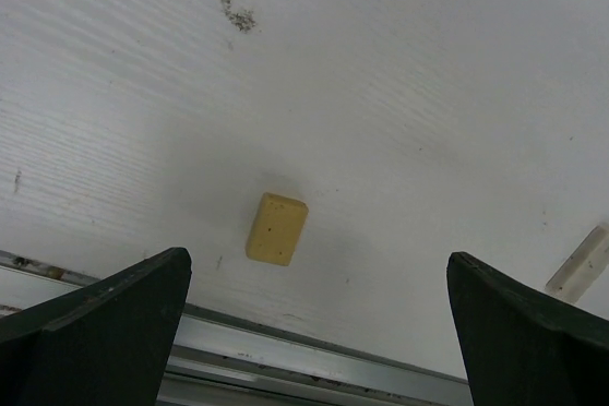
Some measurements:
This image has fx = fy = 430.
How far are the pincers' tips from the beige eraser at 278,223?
~62 mm
